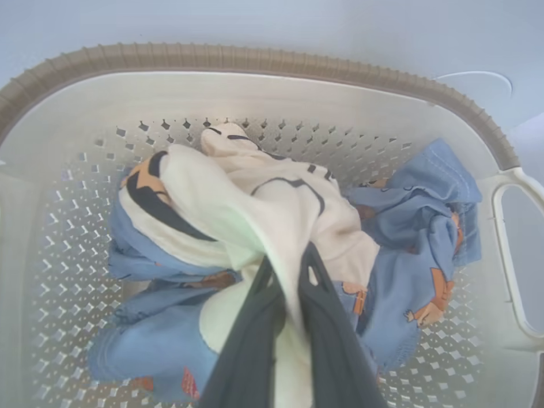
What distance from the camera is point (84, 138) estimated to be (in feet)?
0.524

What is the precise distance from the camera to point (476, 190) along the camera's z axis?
0.606 ft

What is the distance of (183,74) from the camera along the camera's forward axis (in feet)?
0.514

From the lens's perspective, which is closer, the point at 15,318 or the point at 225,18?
the point at 15,318

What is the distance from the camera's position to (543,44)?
6.56 inches

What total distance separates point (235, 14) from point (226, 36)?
0.053 feet

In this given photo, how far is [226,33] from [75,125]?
9.4 centimetres

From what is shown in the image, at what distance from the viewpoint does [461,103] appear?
0.177 metres

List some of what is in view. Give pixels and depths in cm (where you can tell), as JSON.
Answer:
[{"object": "clothes", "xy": [255, 198]}, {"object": "basket", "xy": [220, 57], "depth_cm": 16.1}]

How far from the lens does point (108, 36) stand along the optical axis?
17.2cm

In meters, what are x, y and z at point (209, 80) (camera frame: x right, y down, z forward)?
(-0.034, -0.067, 0.163)

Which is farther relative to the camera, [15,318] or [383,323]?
[383,323]

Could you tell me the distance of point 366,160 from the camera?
0.769 feet

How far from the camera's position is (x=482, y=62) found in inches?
7.31

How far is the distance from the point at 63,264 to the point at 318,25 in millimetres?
194

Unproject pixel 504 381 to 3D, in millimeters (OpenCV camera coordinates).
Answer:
(151, 116, 159)

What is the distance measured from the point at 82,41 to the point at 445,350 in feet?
1.077
